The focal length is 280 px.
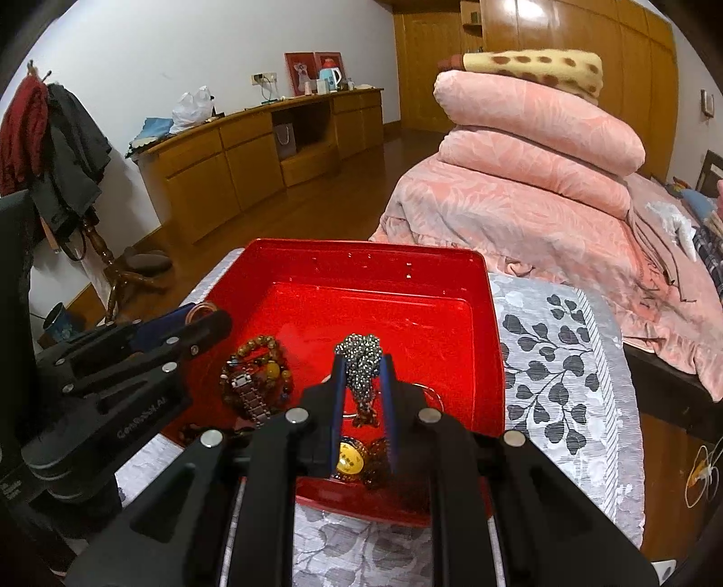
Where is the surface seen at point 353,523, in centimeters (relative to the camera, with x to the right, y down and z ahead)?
(-0.7, 15.8, 14.6)

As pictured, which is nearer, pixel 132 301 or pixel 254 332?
pixel 254 332

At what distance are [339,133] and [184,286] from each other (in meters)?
1.619

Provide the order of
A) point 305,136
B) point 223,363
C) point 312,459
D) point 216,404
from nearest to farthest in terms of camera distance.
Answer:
point 312,459
point 216,404
point 223,363
point 305,136

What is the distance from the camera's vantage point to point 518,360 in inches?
9.04

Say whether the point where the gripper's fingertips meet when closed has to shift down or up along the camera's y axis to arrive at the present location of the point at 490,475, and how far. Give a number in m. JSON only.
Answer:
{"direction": "down", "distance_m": 0.017}

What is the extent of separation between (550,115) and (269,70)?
211.8 cm

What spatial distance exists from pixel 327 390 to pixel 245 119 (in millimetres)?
1697

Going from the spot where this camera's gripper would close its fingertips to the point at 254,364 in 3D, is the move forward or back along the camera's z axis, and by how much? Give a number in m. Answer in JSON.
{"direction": "forward", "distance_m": 0.116}

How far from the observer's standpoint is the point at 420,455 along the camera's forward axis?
0.218ft

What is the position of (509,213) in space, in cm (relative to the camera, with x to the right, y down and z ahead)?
(34.0, -19.3, 56.1)

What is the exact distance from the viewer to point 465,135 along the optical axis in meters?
0.678

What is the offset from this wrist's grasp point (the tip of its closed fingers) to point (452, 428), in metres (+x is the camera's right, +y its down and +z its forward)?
(0.025, 0.002, -0.057)

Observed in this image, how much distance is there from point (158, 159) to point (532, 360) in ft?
5.059

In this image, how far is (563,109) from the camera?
1.467 feet

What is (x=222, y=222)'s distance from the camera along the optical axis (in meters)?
1.435

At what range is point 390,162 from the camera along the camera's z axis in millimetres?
2105

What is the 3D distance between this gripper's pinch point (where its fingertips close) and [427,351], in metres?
0.135

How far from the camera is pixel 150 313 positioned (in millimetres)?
1049

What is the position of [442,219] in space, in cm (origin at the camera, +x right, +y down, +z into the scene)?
(19.3, -18.6, 63.8)

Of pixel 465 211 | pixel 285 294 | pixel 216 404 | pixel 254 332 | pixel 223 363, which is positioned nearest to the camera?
pixel 216 404

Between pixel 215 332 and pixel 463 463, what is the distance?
5.49 inches

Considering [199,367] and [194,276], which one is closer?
[199,367]

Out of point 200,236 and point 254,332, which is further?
point 200,236

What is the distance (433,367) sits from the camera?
0.776ft

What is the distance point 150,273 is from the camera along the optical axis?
3.989ft

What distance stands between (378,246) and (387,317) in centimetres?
7.2
